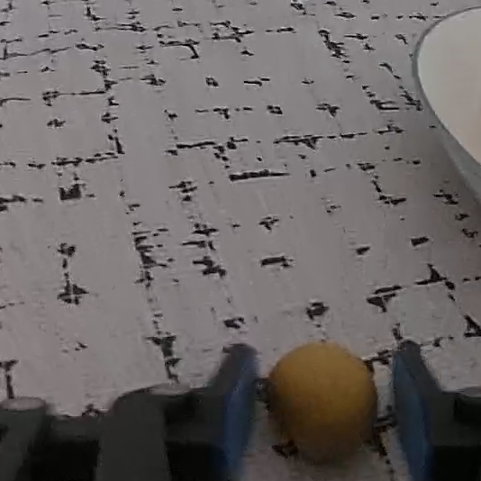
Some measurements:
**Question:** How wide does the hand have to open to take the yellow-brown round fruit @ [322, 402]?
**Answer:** about 2.4 cm

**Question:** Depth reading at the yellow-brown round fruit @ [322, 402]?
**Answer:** about 14.1 cm

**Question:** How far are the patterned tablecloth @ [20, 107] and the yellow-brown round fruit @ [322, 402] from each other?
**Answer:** about 17.7 cm

